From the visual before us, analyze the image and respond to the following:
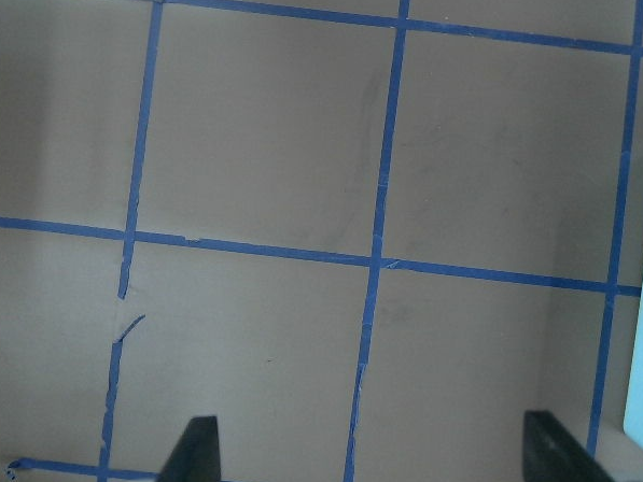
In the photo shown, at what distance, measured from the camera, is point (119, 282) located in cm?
50.1

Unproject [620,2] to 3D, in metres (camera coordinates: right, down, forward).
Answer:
(0.299, -0.239, 0.486)

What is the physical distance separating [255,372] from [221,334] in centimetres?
5.2

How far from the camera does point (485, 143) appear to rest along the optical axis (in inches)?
19.31

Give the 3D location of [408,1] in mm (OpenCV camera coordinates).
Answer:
(87, -238, 491)

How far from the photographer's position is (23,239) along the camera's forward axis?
50.3 centimetres

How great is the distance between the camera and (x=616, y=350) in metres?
0.490

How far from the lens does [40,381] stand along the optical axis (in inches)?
19.83

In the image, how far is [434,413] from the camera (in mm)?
495

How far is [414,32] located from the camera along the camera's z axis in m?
0.491

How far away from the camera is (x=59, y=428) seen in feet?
1.653

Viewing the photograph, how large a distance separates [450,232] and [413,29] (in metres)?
0.206

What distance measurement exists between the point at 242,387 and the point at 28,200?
0.284 meters

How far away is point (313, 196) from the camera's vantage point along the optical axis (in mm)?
495

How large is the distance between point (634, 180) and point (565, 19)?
17.4cm

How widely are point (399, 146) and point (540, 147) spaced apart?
0.141 meters

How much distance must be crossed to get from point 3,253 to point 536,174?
0.537 metres

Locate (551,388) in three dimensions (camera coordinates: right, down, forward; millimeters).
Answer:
(231, 148, 492)
